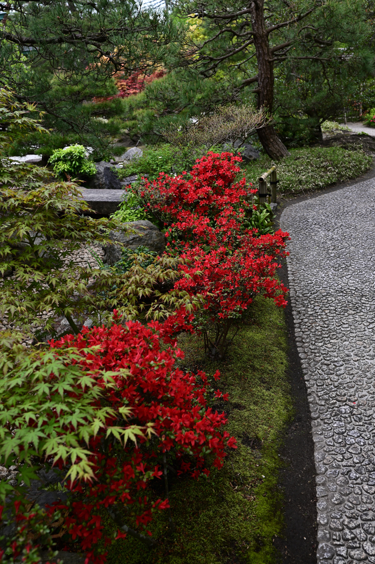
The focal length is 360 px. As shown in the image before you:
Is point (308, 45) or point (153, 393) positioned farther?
point (308, 45)

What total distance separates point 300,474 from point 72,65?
6695mm

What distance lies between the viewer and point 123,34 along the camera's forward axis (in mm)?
5598

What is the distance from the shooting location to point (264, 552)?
80.9 inches

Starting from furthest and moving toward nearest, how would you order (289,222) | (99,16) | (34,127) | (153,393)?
1. (289,222)
2. (99,16)
3. (34,127)
4. (153,393)

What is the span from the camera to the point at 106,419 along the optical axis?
167cm

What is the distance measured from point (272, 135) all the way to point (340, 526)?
9877mm

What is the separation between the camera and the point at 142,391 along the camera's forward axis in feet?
6.59

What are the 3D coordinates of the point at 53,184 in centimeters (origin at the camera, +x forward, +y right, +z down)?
(278, -103, -75)

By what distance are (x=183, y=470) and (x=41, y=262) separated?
6.14ft

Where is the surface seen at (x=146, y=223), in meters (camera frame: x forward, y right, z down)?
(5.29, -0.60, -0.84)

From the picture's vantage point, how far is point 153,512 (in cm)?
223

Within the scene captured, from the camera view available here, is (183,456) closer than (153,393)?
No

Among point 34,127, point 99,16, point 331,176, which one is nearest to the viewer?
point 34,127

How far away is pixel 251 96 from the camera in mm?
9430

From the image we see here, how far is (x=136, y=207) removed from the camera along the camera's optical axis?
570 centimetres

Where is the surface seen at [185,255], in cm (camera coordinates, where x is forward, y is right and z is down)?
(349, -2, -26)

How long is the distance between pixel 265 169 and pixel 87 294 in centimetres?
761

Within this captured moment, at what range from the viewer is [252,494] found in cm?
235

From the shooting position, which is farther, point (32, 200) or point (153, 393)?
point (32, 200)

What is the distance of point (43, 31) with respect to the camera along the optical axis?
17.8 feet

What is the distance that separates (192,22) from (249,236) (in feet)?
29.0

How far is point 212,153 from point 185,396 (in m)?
4.00
